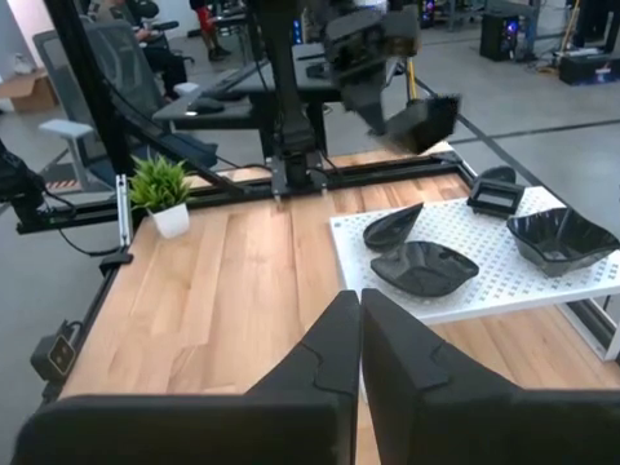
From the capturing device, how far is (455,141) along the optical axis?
10.035 ft

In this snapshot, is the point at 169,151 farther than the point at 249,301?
Yes

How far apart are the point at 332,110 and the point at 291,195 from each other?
309.3 cm

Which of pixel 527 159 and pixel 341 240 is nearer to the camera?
pixel 341 240

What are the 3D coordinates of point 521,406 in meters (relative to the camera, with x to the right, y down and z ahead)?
(0.020, 0.016, 0.038)

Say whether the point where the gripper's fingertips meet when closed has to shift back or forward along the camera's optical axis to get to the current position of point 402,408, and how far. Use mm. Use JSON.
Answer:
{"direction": "back", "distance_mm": 40}

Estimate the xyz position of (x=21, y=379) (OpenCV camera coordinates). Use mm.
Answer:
(-1128, 573, 1651)

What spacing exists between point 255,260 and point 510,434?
2.395 ft

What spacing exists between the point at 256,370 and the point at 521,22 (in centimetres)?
537.2

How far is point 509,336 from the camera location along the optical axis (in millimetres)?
552

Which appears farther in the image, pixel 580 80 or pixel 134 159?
pixel 580 80

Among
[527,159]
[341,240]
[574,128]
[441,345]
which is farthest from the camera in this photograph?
[574,128]

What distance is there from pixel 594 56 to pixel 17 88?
5952mm

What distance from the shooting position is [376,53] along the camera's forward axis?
0.453m

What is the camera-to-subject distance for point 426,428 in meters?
0.059

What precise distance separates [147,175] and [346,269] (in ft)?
1.569

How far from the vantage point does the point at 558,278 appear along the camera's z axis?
17.52 inches

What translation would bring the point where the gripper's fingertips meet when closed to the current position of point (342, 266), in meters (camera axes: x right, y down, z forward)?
(0.026, 0.022, 0.393)

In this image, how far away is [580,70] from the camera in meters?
3.744

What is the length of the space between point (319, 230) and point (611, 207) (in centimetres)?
208.5

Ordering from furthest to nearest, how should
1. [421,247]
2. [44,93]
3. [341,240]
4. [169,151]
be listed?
[44,93], [169,151], [341,240], [421,247]

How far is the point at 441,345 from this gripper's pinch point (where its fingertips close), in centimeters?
3.7

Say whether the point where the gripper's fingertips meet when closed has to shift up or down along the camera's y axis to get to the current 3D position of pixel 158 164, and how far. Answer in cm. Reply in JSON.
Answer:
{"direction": "up", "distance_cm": 14.7}

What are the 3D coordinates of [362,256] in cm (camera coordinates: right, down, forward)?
(6.4, 2.9, 51.5)

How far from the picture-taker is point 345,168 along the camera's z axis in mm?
1009

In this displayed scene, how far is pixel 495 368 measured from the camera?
0.514 metres

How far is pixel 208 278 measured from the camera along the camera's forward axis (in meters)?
0.730
